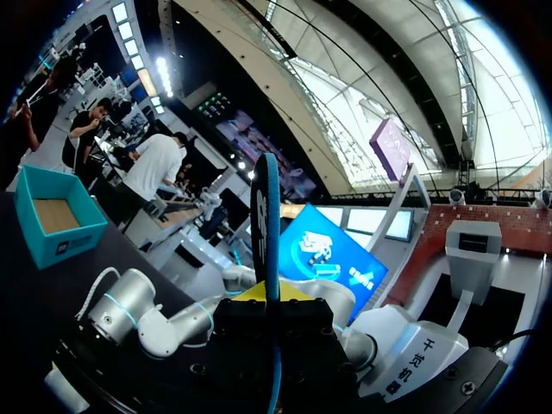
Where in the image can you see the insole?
(269, 216)

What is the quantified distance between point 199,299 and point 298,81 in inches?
224.64

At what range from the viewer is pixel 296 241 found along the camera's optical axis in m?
1.556

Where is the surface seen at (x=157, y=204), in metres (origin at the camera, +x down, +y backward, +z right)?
(-0.087, -2.137, -1.603)

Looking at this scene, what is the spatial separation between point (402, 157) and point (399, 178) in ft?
0.975

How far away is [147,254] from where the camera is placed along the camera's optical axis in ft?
6.941

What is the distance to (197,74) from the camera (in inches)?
169.72

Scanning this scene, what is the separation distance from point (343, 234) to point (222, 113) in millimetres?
5739

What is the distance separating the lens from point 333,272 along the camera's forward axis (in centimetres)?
148.3

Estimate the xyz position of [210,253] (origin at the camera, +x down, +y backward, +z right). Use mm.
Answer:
(499, -2043, -765)

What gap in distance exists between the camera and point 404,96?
2.456m

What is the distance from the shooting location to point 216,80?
15.896ft

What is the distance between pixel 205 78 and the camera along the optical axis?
4.617 meters

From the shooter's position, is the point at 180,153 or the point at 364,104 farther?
the point at 364,104

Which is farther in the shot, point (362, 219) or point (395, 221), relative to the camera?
point (362, 219)

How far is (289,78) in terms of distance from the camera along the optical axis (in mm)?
4286

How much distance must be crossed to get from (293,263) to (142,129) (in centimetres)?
426.3
